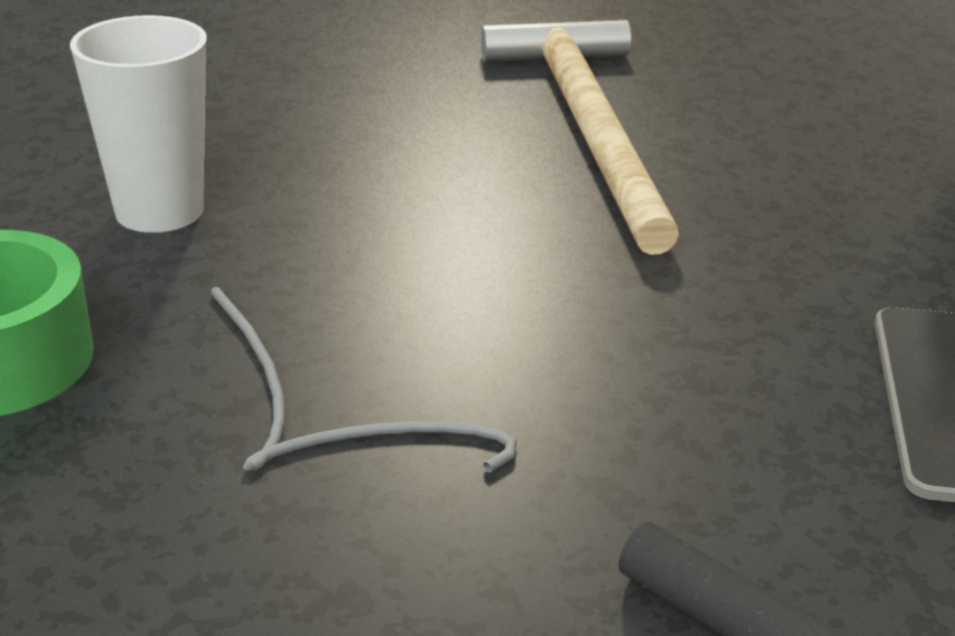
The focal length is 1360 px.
Estimate the camera's range to the surface at (598, 131). [m] Number only. Answer: 0.880
Which one is closer to the lens, the cup near (147, 115) or the hammer near (592, 111), in this image? Answer: cup
Looking at this photo, what's the depth of the surface at (944, 219) in m? Number only. Answer: 0.839
